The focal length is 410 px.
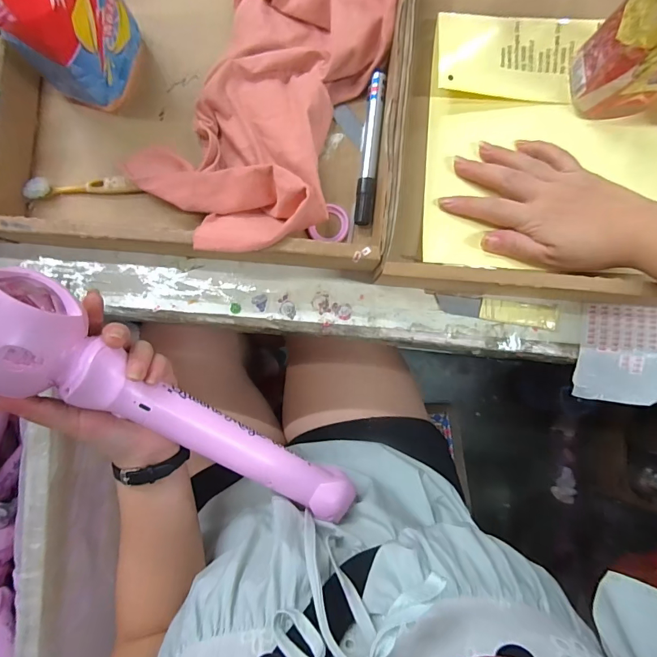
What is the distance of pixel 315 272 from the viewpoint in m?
0.39

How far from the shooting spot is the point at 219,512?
0.41 metres

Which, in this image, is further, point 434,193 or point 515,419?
point 515,419

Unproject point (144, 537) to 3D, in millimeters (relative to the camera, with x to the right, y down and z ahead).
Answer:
(-157, 179, 325)

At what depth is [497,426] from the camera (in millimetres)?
1092

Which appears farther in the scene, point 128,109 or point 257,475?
point 128,109

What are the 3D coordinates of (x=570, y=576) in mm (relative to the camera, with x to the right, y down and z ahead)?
(529, 551, 928)

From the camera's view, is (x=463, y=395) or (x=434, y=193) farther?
(x=463, y=395)

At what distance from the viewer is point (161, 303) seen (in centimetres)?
37.8

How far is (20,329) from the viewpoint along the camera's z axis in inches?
9.24

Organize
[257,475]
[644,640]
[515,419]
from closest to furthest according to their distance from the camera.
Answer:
[644,640]
[257,475]
[515,419]

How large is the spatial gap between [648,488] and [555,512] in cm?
22.7

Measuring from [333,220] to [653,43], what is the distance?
247mm

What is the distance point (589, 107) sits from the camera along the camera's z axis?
374 mm

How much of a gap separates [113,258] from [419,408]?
1.259 feet

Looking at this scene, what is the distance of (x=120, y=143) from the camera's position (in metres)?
0.38

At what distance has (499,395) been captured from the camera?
1.10 metres

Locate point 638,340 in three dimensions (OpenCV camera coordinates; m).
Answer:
(0.271, 0.013, 0.387)

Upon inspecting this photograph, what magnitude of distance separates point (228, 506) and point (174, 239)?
0.27m

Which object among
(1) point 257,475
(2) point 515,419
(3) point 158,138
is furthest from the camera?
(2) point 515,419

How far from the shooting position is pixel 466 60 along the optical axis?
38.2 cm

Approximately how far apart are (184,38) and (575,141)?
371mm

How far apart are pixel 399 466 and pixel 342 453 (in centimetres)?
6.5
